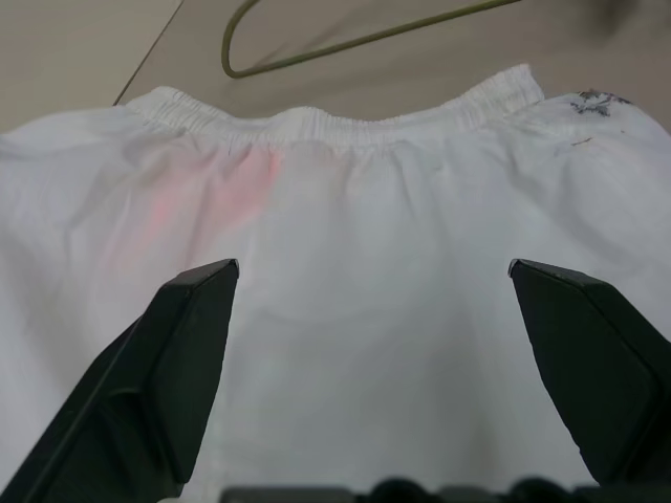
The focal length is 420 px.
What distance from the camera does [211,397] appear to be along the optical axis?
85 mm

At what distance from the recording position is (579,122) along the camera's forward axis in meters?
0.21

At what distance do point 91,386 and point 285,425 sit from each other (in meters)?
0.09

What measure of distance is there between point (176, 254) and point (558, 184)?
7.12 inches

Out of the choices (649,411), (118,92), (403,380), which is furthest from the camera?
(118,92)

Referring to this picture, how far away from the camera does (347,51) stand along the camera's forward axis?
283mm

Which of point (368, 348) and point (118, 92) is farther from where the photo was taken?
point (118, 92)

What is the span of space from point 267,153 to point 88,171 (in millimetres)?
99

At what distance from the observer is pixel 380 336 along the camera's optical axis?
0.528ft

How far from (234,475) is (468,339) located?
0.319ft

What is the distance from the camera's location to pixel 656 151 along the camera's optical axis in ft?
0.61

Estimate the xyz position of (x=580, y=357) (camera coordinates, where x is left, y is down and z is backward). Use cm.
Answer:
(-4.6, 2.0, -7.6)

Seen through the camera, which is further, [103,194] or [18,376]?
[103,194]

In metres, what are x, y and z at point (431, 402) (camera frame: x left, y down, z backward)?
(-0.034, 0.054, -0.146)

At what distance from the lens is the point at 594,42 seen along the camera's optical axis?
0.896 ft

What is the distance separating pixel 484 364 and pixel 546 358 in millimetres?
69

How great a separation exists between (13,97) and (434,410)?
35.2cm

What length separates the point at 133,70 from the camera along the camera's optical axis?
0.30 meters

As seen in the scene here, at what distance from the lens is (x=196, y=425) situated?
0.248 feet

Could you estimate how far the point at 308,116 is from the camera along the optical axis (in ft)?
0.77

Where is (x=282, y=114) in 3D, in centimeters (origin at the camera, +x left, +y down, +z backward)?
(3.2, -8.0, -23.8)

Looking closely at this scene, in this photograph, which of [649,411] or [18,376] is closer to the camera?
[649,411]

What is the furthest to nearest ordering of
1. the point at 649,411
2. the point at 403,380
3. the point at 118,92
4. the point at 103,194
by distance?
1. the point at 118,92
2. the point at 103,194
3. the point at 403,380
4. the point at 649,411
